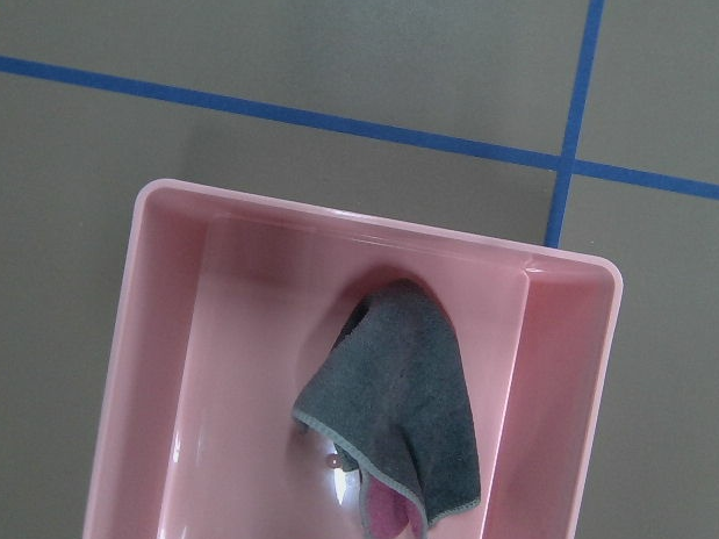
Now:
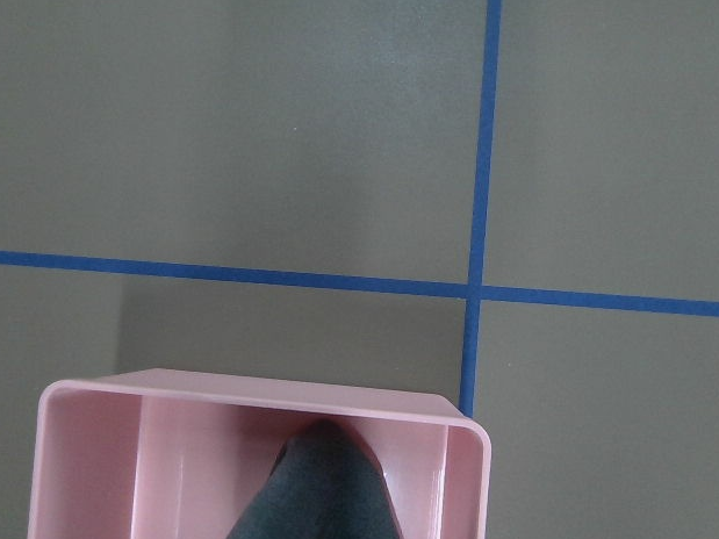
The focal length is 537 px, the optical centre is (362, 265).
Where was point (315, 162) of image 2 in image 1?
[416, 7]
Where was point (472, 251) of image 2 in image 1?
[569, 122]
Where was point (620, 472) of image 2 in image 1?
[684, 356]
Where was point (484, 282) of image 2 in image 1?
[578, 156]
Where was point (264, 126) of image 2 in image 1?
out of view
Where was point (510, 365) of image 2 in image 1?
[593, 242]
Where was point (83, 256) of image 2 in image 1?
[145, 80]
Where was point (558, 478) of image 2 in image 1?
[625, 358]
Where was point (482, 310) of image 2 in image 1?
[572, 184]
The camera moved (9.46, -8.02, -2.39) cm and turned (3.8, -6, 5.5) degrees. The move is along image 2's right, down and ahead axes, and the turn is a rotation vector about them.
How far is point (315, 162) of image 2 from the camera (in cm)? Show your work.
Match in image 1: (416, 7)
Lens distortion: small
Corrected for the turn = (416, 7) rotated by (-3.8, 6, -5.5) degrees = (448, 40)
Disparity in x = 448 - 315 = 133 px
Pixels from centre = 448 - 362 = 86 px
Depth = (focal length * move right - pixels from centre * move ahead) / disparity = (537 * 9.46 - 86 * (-2.39)) / 133 = (5080.02 - (-205.54)) / 133 = 5285.56 / 133 = 39.7 cm
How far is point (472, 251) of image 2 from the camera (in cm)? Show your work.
Match in image 1: (569, 122)
Lens distortion: small
Corrected for the turn = (569, 122) rotated by (-3.8, 6, -5.5) degrees = (619, 132)
Disparity in x = 619 - 472 = 147 px
Pixels from centre = 619 - 362 = 257 px
Depth = (focal length * move right - pixels from centre * move ahead) / disparity = (537 * 9.46 - 257 * (-2.39)) / 147 = (5080.02 - (-614.23)) / 147 = 5694.25 / 147 = 38.7 cm
